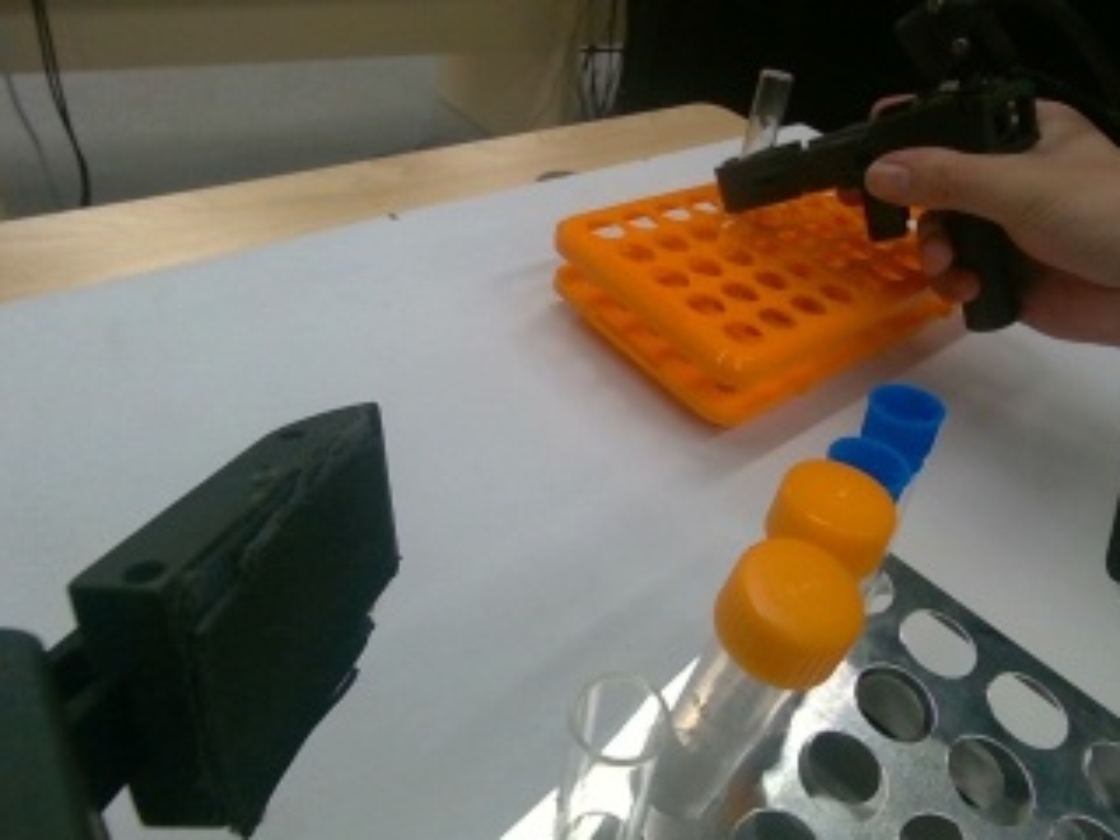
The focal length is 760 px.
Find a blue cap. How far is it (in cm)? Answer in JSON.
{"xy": [904, 411], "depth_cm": 16.2}
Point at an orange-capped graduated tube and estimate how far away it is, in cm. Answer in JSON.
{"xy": [789, 610], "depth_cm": 10.9}
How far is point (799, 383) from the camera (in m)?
0.35
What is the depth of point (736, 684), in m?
0.12
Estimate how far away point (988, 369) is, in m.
0.43
